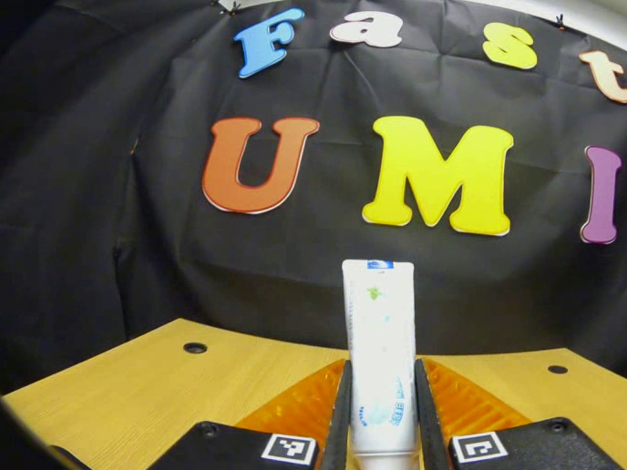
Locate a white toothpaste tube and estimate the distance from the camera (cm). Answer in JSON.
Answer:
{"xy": [379, 344], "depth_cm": 12.6}

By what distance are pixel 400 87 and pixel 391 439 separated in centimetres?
76.9

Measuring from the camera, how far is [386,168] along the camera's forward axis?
62.7cm

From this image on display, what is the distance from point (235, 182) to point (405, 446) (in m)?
0.686

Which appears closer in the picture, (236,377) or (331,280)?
(236,377)

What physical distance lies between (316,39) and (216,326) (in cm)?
96.7

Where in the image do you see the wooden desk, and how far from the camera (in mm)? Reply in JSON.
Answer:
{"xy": [169, 382], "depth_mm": 399}

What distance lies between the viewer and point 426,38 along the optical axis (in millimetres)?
631

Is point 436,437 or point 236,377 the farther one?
point 236,377

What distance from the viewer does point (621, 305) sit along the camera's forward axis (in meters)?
0.421

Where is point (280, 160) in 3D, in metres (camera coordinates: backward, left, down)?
(-0.684, 0.086, -0.201)

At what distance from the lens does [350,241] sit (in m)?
0.633

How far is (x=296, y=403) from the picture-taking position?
0.102 meters

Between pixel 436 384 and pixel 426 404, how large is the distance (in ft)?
0.063

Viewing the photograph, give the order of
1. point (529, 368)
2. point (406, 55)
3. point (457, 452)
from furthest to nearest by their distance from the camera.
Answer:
point (406, 55)
point (529, 368)
point (457, 452)

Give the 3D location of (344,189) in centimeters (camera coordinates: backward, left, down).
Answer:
(-64.9, -6.7, -11.6)

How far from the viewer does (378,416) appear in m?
0.105

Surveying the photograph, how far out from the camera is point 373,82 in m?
0.648

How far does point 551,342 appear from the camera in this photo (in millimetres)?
518
